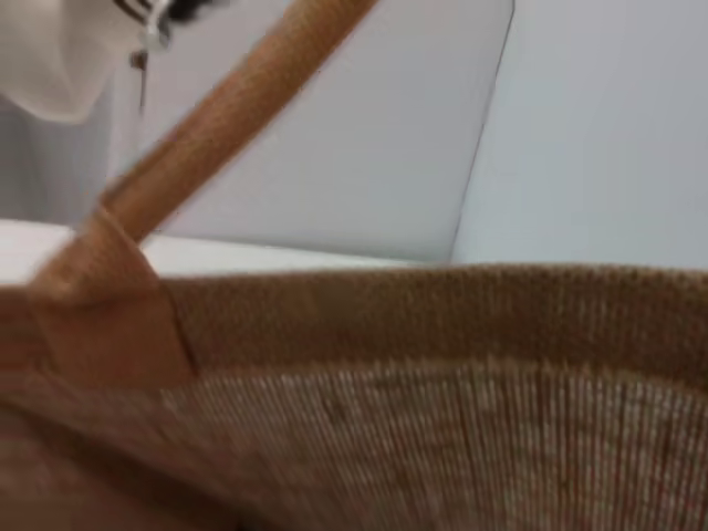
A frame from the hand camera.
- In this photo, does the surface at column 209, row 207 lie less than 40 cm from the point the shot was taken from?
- no
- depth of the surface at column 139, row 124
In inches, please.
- ~27.5 in
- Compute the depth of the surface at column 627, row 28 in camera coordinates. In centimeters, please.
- ~61.3 cm
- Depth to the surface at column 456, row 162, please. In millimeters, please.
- ~839 mm
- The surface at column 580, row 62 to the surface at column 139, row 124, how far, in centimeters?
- ~45.1 cm
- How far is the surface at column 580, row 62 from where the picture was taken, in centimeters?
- ~67.2 cm
